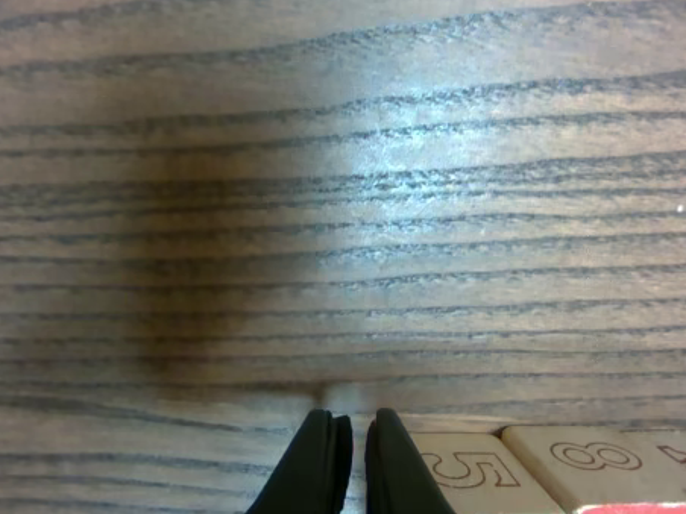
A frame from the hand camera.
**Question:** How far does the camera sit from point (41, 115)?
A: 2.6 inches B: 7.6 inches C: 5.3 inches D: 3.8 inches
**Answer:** D

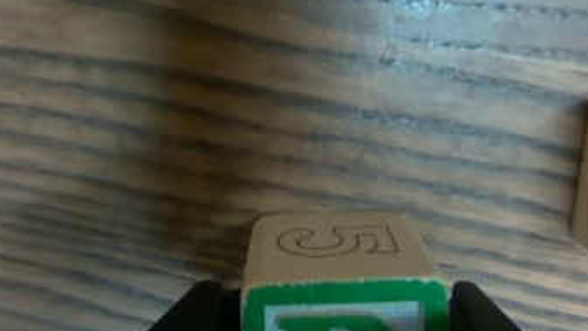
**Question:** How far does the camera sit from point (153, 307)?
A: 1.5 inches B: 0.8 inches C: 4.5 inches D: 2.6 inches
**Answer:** C

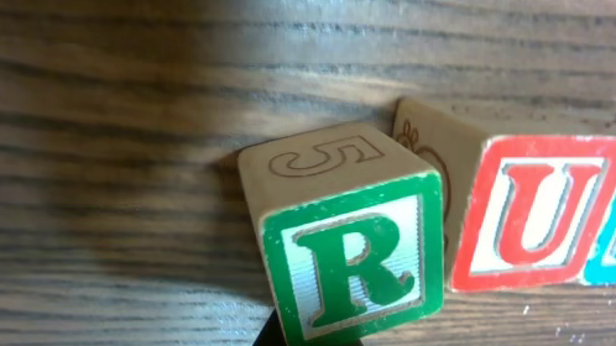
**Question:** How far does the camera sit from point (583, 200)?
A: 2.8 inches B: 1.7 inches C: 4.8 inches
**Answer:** A

